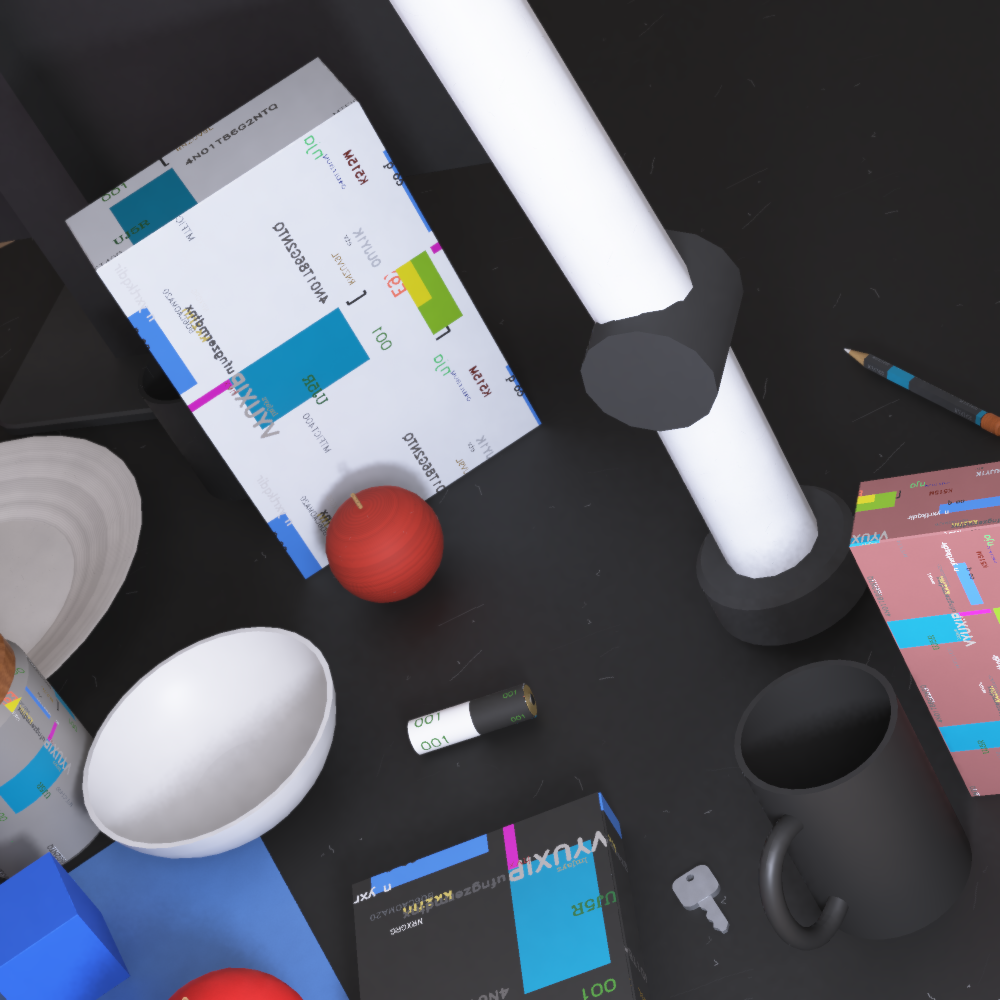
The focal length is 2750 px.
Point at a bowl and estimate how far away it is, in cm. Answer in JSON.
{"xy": [213, 744], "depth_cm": 148.3}
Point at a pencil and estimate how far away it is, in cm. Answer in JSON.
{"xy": [928, 391], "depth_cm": 143.9}
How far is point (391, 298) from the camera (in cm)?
148.7
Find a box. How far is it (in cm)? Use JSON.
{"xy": [305, 310], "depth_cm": 147.0}
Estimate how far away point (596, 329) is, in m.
1.257
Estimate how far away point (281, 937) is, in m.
1.368
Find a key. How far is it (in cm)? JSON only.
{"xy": [701, 894], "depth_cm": 127.1}
